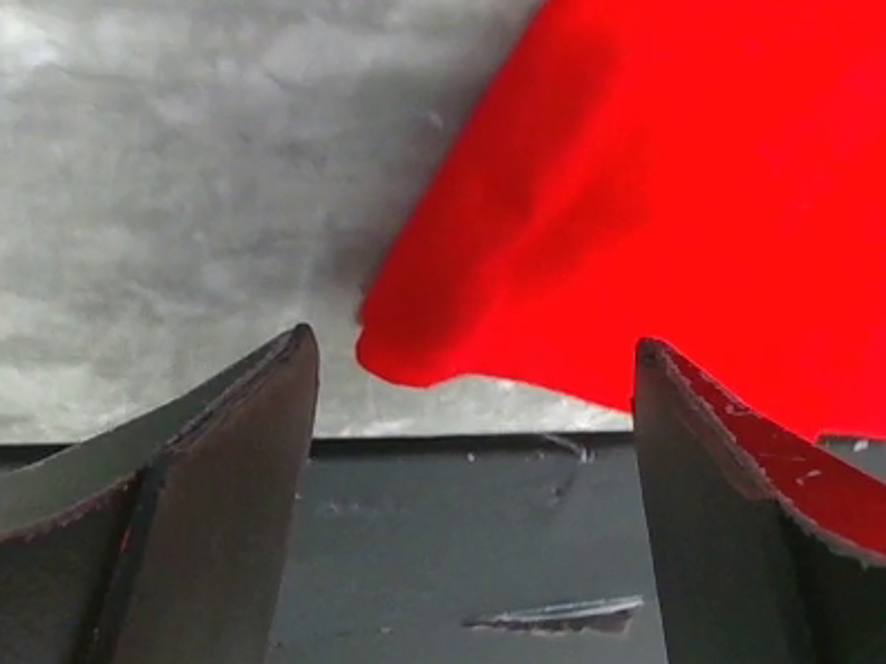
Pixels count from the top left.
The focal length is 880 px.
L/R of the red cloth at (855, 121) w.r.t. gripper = Right.
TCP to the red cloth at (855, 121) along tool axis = 6.3 cm.
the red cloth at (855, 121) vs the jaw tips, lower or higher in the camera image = Higher.
